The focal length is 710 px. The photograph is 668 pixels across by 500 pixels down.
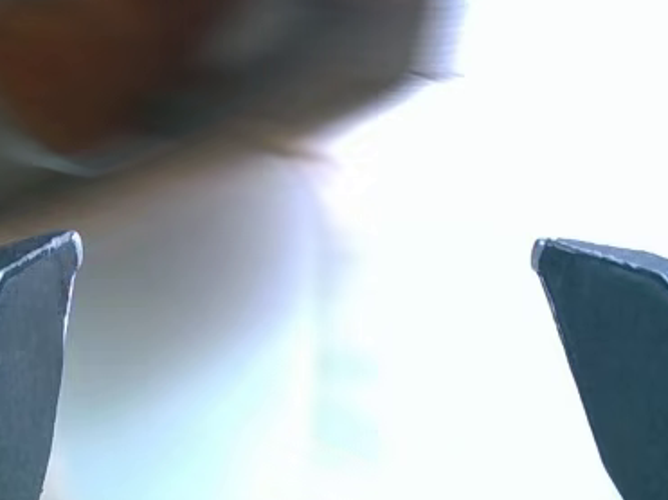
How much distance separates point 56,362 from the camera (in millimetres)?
89

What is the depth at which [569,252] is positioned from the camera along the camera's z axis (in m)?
0.099

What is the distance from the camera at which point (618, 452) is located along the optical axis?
0.294 ft

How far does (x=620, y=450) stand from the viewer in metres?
0.090

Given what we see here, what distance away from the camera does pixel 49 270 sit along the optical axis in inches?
3.42

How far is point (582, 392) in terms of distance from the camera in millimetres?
98

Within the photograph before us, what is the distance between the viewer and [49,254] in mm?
87

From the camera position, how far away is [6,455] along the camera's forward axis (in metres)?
0.070

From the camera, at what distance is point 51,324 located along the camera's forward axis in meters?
0.087
